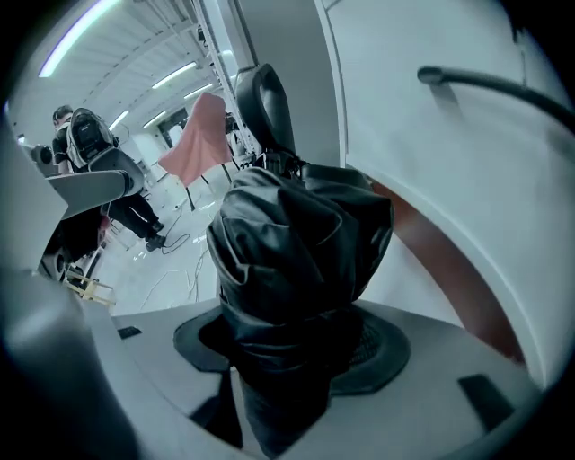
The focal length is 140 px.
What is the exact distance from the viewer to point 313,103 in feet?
1.16

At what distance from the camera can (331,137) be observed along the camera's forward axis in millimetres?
453

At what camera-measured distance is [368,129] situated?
0.338 ft

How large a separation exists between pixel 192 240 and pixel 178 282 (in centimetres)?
34.2

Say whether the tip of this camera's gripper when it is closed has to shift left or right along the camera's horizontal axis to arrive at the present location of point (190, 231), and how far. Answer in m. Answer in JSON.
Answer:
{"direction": "left", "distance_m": 0.824}

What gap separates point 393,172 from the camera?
10.1cm

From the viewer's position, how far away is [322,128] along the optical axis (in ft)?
1.39

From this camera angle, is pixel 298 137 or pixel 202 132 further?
pixel 202 132

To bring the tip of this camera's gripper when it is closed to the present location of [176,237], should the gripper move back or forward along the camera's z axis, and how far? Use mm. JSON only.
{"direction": "forward", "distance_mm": 886}

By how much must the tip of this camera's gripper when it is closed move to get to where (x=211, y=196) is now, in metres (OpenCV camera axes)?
(-0.836, -0.407, 1.246)

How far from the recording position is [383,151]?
0.10 metres

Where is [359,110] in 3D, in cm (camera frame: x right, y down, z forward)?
(7.1, -11.6, 10.0)

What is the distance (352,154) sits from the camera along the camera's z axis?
0.14 metres

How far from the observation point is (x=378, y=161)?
4.39 inches

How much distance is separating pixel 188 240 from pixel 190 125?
89.5 cm

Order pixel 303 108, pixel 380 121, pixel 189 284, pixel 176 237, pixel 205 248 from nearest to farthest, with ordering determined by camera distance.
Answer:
1. pixel 380 121
2. pixel 303 108
3. pixel 189 284
4. pixel 205 248
5. pixel 176 237

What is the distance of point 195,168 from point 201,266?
2.919ft

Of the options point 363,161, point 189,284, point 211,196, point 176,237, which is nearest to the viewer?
point 363,161

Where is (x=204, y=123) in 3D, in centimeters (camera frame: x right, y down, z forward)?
(-65.2, -81.6, 79.5)

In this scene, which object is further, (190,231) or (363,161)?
(190,231)

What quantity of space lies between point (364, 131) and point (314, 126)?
0.40 meters

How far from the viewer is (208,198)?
134.1 cm

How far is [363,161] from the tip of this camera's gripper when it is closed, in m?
0.16

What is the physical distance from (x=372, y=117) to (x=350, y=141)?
1.79 inches

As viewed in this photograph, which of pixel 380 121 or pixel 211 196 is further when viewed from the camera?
pixel 211 196

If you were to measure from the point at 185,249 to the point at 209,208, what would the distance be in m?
0.46

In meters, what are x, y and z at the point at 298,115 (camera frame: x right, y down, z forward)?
(0.034, -0.371, 0.368)
